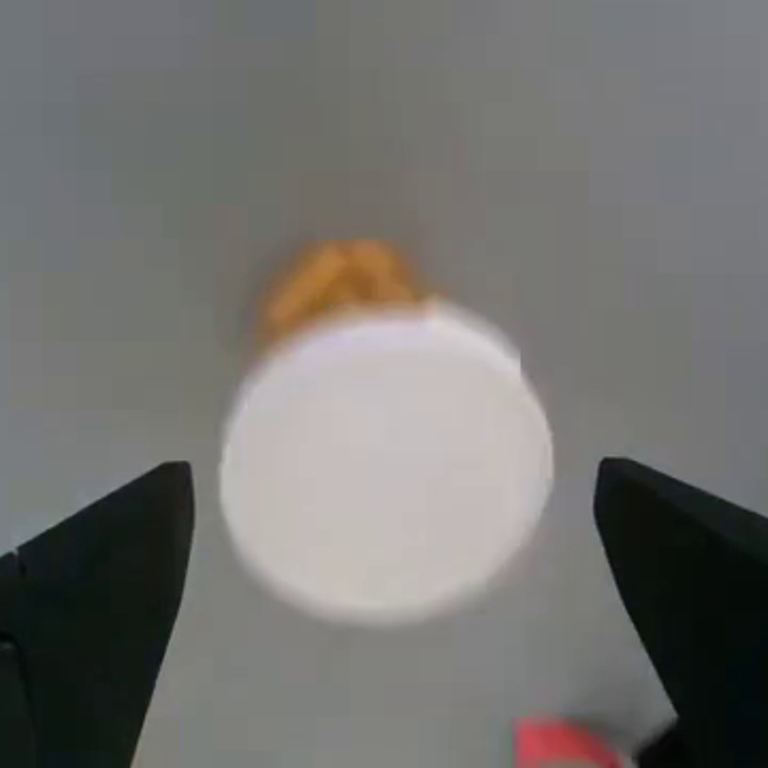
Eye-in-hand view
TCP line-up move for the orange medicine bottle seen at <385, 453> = Left: 5 millimeters; up: 12 millimeters.
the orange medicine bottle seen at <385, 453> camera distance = 97 millimeters.
